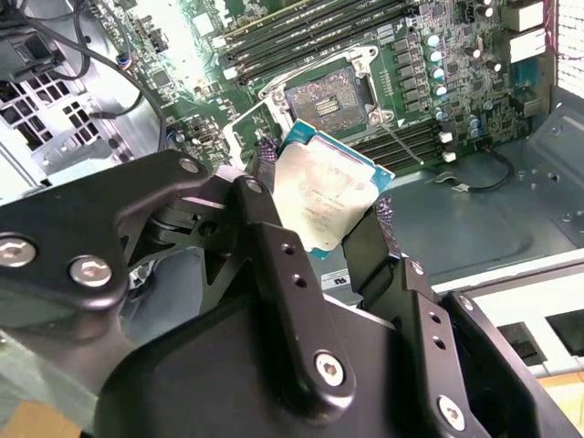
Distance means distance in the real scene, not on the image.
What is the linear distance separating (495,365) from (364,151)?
26.0cm

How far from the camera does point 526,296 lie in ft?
0.740

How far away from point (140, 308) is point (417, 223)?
264mm

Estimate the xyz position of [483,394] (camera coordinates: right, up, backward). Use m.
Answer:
(0.049, -0.045, -0.091)

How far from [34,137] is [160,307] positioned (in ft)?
0.561

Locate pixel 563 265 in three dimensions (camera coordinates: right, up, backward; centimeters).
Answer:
(16.2, -2.9, -21.3)

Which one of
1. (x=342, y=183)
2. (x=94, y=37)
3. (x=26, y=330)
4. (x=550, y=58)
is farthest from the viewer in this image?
(x=94, y=37)

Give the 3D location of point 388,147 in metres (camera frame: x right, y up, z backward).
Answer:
(0.089, 0.064, -0.330)

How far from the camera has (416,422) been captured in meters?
0.065

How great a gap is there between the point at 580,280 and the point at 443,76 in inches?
6.92

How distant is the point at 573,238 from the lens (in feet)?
0.725

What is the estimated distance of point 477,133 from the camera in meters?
0.313

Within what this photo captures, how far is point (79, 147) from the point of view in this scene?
0.280 m

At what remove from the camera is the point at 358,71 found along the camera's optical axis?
0.292 meters

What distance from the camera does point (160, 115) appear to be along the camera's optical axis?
306 millimetres

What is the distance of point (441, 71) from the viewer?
28.5 centimetres

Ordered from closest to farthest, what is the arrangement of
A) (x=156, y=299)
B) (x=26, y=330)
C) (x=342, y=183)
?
(x=26, y=330), (x=342, y=183), (x=156, y=299)

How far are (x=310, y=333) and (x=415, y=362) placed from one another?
27 mm

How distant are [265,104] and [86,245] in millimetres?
266

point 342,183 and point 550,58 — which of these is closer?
point 342,183

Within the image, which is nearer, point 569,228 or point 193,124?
point 569,228

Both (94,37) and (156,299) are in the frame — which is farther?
(156,299)

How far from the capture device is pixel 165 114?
0.320 metres
